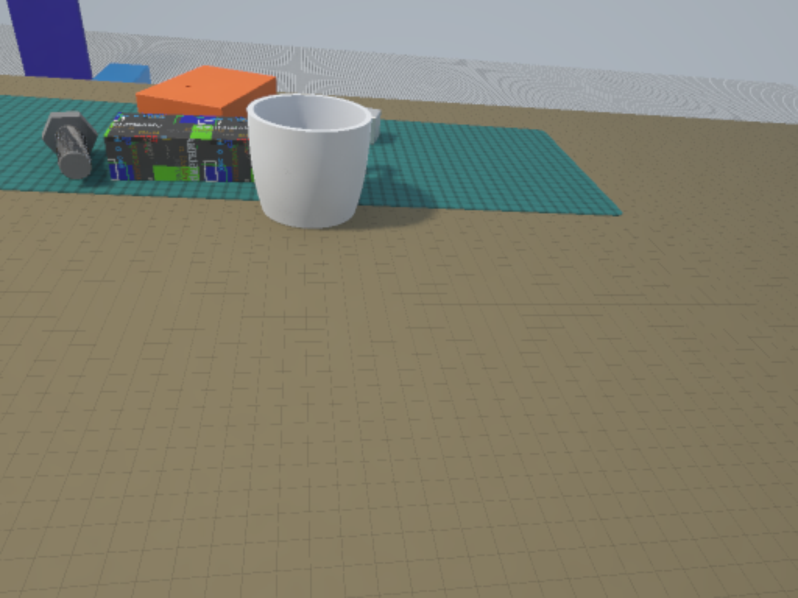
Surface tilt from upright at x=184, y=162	0 deg
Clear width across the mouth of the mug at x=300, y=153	3 inches
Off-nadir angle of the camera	56 deg
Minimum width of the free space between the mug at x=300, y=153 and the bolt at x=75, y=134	4 inches
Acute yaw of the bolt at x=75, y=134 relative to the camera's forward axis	31 deg
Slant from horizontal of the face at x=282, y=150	89 deg
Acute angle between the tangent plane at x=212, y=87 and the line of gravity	90 deg
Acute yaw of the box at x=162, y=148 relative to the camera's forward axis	75 deg
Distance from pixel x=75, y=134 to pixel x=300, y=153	7 inches
